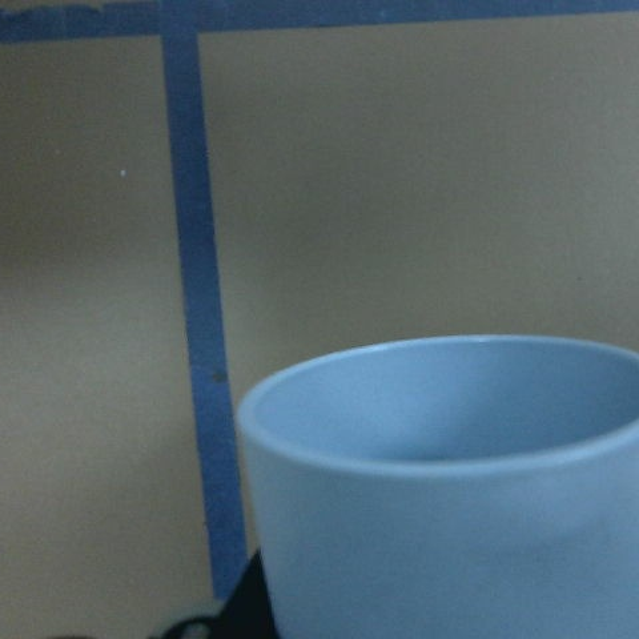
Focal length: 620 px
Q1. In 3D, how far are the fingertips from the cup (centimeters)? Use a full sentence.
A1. The separation between the fingertips and the cup measures 6.9 centimetres.

